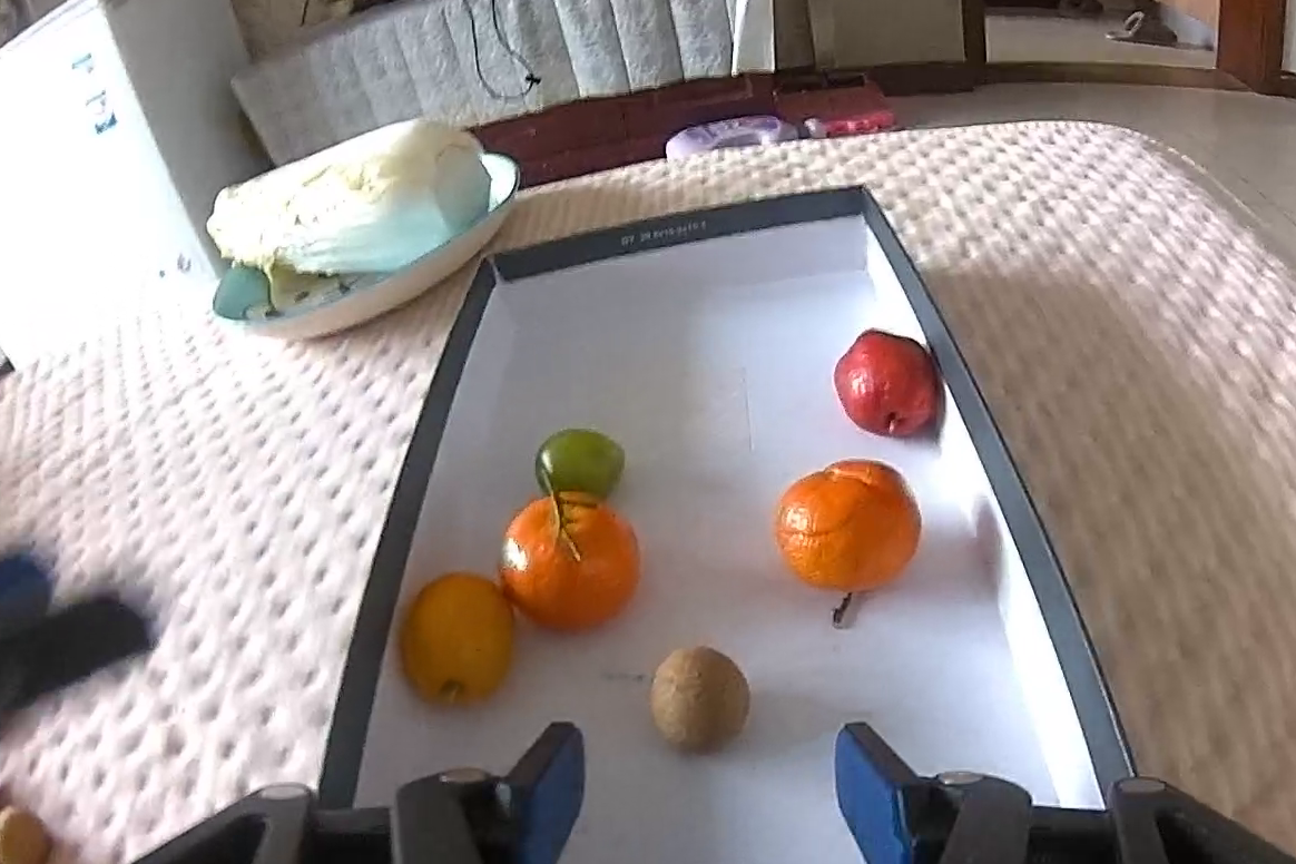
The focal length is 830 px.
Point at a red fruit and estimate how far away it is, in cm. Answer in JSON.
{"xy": [883, 380], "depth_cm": 25.5}
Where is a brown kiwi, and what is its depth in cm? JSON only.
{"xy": [699, 697], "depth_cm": 19.1}
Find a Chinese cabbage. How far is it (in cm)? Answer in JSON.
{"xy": [363, 213], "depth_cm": 39.4}
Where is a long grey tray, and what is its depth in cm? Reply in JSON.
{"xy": [1042, 569], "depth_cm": 18.3}
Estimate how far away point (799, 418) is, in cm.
28.9
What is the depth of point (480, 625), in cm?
21.5
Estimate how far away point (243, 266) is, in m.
0.453
